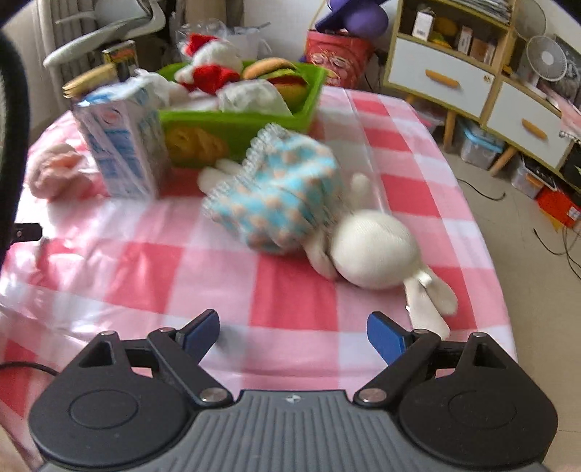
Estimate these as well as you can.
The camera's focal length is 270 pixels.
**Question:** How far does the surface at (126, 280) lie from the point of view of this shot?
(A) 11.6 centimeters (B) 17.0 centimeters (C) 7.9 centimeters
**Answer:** B

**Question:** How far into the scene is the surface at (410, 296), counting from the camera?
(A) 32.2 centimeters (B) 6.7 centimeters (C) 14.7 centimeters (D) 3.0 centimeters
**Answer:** C

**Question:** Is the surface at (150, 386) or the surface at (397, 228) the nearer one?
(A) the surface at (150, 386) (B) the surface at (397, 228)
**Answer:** A

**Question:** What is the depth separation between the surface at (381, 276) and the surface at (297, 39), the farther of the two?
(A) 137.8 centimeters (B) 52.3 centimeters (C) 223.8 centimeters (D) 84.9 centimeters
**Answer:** D

